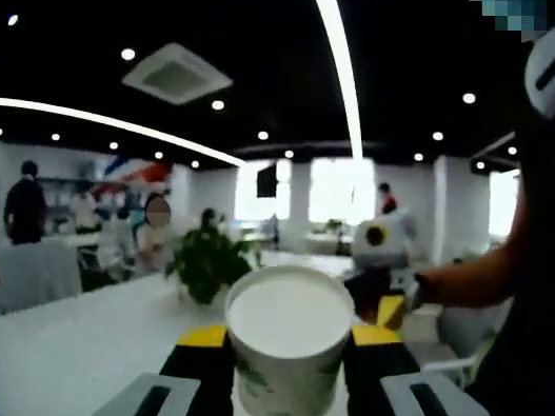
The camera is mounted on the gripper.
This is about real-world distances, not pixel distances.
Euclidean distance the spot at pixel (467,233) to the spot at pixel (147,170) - 25.5 feet
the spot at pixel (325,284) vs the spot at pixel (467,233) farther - the spot at pixel (467,233)
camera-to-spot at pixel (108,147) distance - 13.4 feet
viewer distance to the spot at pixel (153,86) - 6.4 feet
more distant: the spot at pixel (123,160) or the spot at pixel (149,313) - the spot at pixel (123,160)
